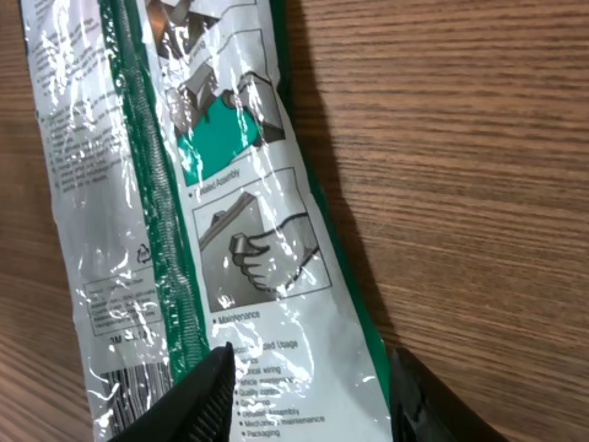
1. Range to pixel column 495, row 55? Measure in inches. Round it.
About 4 in
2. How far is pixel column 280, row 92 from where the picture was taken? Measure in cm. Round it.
About 13 cm
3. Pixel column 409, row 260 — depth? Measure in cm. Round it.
About 12 cm
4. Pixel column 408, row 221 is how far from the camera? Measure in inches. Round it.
About 5 in
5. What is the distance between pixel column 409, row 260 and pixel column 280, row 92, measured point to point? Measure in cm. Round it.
About 7 cm
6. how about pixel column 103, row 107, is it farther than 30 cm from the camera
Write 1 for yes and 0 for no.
0
